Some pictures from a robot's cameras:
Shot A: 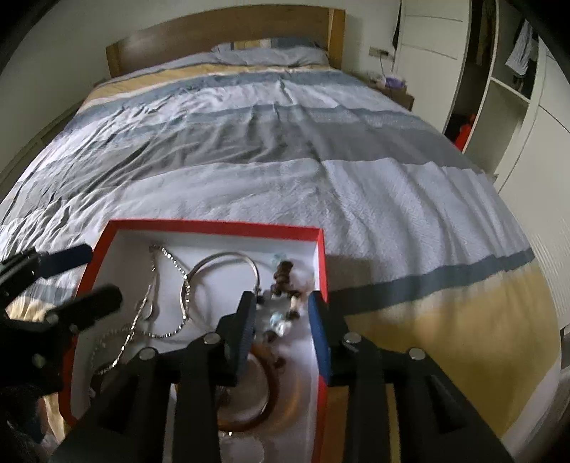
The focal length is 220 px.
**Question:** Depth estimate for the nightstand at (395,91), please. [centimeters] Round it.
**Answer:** 114 centimetres or so.

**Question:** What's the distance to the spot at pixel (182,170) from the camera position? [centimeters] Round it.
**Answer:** Estimated at 27 centimetres.

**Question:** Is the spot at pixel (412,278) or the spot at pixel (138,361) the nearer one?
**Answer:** Closer: the spot at pixel (138,361)

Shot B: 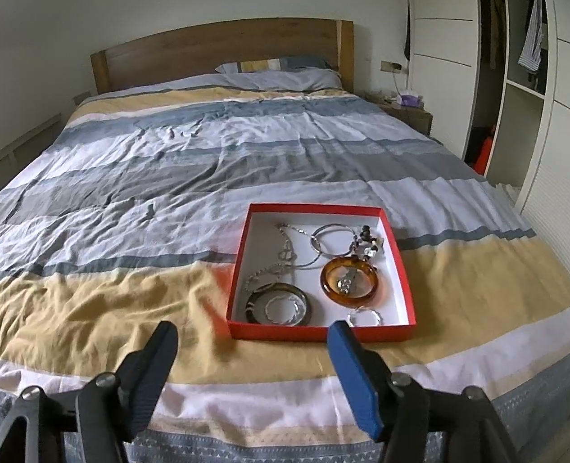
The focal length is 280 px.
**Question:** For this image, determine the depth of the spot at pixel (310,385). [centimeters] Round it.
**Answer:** I'd say 23 centimetres.

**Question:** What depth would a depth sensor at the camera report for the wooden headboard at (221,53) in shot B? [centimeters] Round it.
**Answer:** Around 153 centimetres.

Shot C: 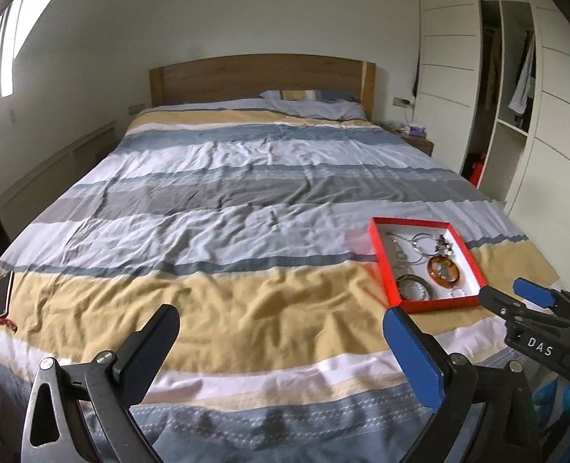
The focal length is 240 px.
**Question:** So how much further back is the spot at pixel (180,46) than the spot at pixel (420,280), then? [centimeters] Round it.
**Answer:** Around 98 centimetres deeper.

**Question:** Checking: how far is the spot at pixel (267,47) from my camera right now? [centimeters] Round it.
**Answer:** Approximately 148 centimetres.

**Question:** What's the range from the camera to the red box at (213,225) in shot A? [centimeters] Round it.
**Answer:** Roughly 17 centimetres from the viewpoint.

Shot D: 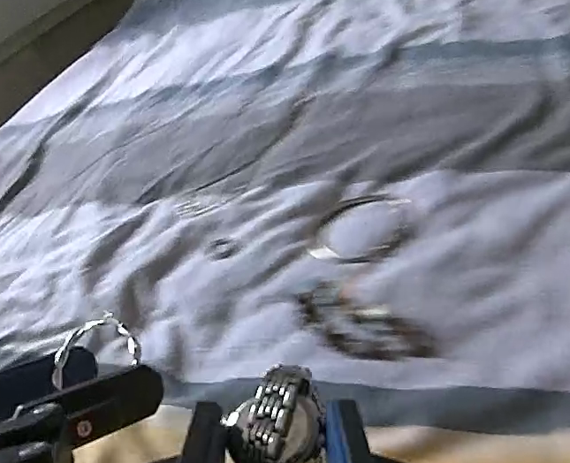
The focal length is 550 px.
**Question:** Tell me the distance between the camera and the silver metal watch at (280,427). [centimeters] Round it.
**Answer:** 11 centimetres, roughly.

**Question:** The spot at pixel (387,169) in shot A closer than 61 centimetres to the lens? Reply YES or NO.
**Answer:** YES.

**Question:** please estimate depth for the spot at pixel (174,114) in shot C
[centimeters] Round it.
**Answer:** I'd estimate 133 centimetres.

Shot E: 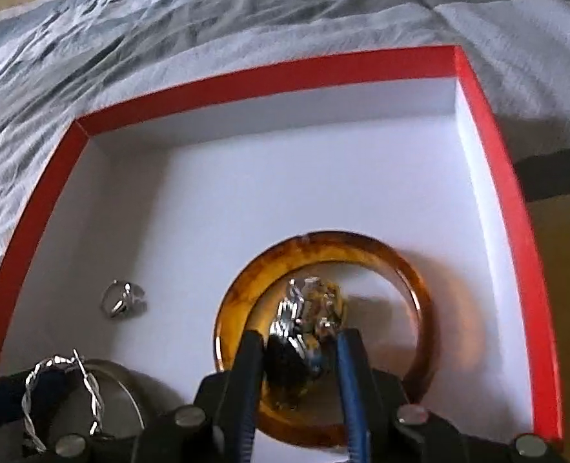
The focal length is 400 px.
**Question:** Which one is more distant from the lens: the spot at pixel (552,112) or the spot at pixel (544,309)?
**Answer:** Probably the spot at pixel (552,112).

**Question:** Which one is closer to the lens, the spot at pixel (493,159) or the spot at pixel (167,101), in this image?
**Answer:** The closer one is the spot at pixel (493,159).

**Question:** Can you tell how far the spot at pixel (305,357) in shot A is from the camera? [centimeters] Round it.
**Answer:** Roughly 14 centimetres.

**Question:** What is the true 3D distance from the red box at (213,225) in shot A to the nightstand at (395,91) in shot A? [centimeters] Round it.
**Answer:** My estimate is 167 centimetres.

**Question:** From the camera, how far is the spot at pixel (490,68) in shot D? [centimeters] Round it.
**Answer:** Depth: 50 centimetres.

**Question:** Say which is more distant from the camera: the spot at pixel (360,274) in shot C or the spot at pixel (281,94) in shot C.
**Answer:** The spot at pixel (281,94) in shot C is deeper.

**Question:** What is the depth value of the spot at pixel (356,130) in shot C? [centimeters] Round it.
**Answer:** I'd estimate 127 centimetres.

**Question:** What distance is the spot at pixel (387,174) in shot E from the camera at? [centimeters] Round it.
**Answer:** The depth is 16 centimetres.

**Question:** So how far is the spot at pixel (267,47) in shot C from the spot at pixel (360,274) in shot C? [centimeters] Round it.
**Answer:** Approximately 189 centimetres.

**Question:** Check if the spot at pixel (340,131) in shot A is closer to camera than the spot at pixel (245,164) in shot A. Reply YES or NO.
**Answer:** NO.

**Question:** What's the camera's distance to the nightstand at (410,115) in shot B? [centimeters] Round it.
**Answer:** Maybe 163 centimetres.

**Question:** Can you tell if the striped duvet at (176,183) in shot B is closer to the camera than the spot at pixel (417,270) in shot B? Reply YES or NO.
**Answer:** NO.

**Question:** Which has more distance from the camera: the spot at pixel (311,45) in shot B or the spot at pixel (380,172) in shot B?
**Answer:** Farther: the spot at pixel (311,45) in shot B

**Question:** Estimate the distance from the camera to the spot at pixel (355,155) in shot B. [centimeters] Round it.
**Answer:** I'd estimate 66 centimetres.

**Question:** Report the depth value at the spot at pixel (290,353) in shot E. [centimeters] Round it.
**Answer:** It's roughly 12 centimetres from the lens.

